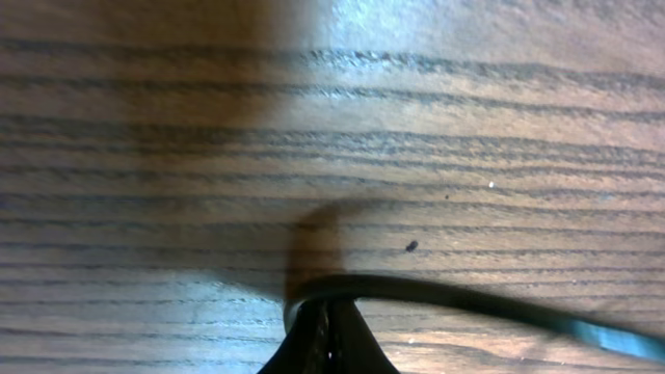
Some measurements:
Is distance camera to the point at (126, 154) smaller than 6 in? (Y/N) Y
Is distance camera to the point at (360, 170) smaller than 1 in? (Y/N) N
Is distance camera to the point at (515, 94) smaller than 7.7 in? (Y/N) Y
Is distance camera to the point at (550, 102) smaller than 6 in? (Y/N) Y
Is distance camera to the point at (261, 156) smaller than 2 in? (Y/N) N
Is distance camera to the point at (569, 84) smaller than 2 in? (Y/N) N
